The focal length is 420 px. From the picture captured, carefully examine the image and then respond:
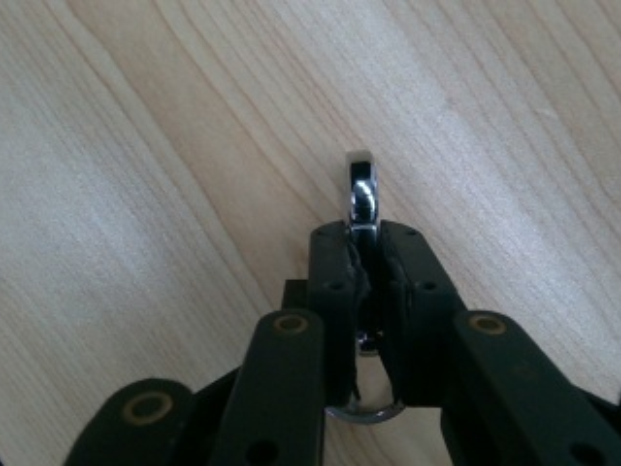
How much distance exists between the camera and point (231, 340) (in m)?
0.114

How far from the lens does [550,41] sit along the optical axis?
0.106m

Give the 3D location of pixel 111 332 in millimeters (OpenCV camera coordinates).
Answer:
(-54, 27, 116)

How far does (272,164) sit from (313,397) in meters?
0.070

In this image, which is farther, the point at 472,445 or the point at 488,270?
the point at 488,270

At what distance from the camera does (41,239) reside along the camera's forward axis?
0.116 metres

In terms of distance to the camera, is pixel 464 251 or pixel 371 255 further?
pixel 464 251

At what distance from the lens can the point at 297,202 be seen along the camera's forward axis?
11.1 cm

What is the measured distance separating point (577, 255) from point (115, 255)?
12.3cm

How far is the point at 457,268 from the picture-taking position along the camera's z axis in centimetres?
11.0

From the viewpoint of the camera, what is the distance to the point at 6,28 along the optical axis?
11.4cm

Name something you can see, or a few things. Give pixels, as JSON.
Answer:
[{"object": "ring", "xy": [361, 191]}]

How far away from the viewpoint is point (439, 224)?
110mm

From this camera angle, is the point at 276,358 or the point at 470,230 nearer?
the point at 276,358

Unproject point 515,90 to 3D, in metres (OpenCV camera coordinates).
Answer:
(0.053, -0.037, 0.107)

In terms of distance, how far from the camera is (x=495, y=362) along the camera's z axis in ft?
0.195

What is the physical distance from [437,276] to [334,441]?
0.063 meters

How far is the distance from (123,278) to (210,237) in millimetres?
26
